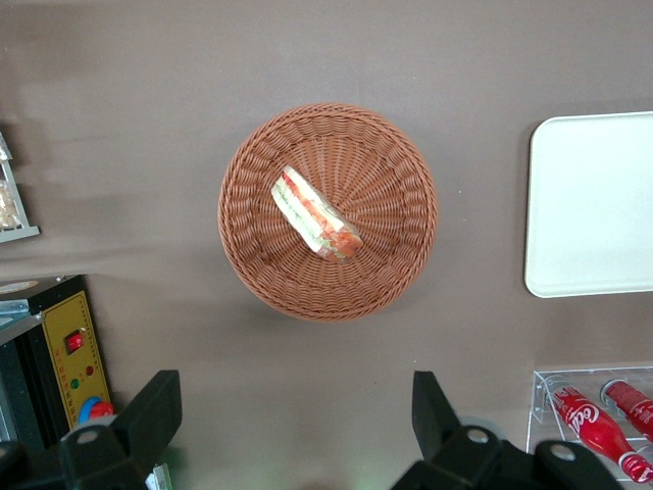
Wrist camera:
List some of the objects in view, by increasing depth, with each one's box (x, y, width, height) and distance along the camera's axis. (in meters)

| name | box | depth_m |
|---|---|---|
| wrapped sandwich | [271, 166, 92, 96] | 0.462 |
| black and yellow machine | [0, 276, 113, 175] | 0.507 |
| red soda bottle | [545, 376, 108, 107] | 0.536 |
| round wicker basket | [218, 104, 220, 218] | 0.556 |
| clear plastic package | [0, 180, 22, 50] | 0.556 |
| grey metal rack | [0, 134, 40, 109] | 0.562 |
| white rectangular tray | [525, 112, 128, 185] | 0.586 |
| red soda bottle | [601, 380, 52, 62] | 0.601 |

